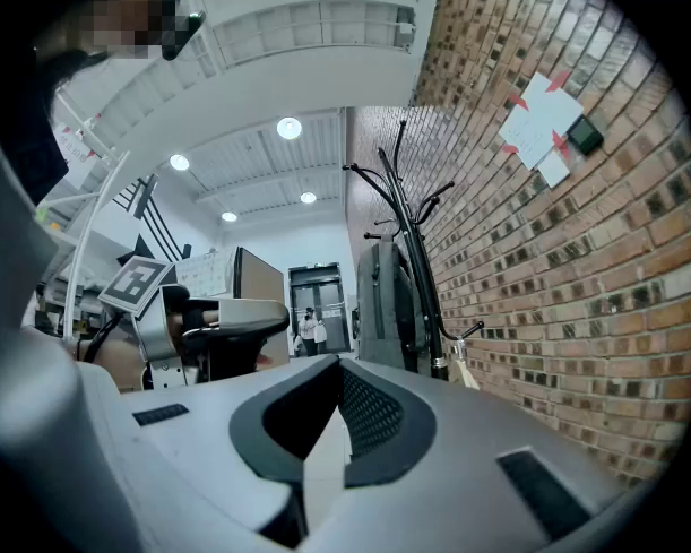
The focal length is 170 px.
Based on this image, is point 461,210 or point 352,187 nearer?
point 461,210

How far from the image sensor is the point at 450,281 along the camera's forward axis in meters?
0.95

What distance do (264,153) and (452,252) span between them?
16.774 feet

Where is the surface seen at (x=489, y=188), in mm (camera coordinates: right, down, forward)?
(619, -375, 556)

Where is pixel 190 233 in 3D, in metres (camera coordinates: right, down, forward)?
(-4.544, -1.252, 3.841)

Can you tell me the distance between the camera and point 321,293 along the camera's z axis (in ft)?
16.94

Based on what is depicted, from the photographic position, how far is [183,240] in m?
3.58

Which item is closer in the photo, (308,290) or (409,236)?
(409,236)

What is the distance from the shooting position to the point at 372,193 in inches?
90.21

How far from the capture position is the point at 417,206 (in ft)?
3.91

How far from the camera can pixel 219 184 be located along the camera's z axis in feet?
13.64

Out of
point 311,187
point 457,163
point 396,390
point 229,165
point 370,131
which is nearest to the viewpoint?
point 396,390

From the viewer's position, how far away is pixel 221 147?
3.10m

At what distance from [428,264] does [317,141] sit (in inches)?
191.11

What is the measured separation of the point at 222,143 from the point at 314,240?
3.88 m

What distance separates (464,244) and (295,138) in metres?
4.71

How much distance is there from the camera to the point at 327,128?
10.974ft
